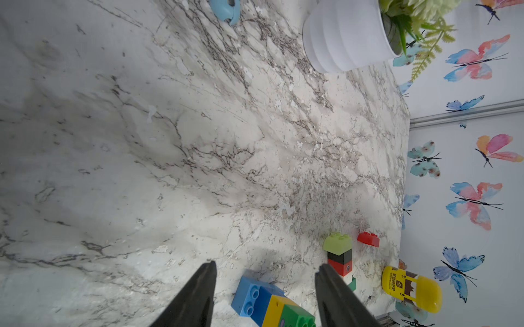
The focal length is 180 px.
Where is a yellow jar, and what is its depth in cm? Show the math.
Position in the image: (408, 286)
Opposite edges: (407, 301), (418, 275)
Size in the image = √((418 − 407)² + (301 − 275)²) = 28 px
Actual size ≈ 7.0 cm
Distance = focal length × actual size / size in the image = 180 × 7.0 / 28 = 45.0 cm
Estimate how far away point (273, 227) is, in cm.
25.8
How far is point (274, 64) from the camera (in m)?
0.26
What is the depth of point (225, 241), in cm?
21.0
